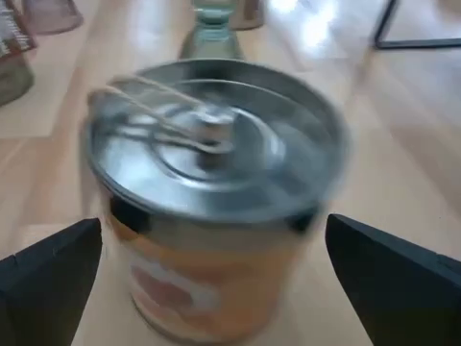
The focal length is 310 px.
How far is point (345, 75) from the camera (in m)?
0.291
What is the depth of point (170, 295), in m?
0.100
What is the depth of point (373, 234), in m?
0.087
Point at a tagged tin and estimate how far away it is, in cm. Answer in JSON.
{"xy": [210, 211], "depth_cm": 7.1}
